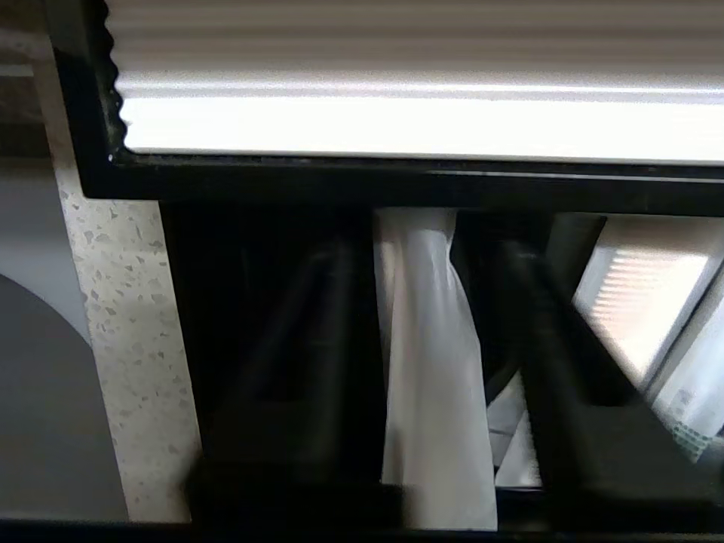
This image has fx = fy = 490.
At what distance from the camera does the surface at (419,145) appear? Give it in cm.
The camera is 8.5 centimetres from the surface at (419,145).
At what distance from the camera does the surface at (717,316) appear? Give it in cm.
The camera is 13.0 centimetres from the surface at (717,316).
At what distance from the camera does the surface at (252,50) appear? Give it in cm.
The camera is 8.3 centimetres from the surface at (252,50).
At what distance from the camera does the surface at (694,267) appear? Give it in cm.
The camera is 12.4 centimetres from the surface at (694,267).
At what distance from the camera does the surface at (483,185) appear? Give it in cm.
The camera is 8.4 centimetres from the surface at (483,185).
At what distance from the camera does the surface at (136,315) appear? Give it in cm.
The camera is 18.3 centimetres from the surface at (136,315).
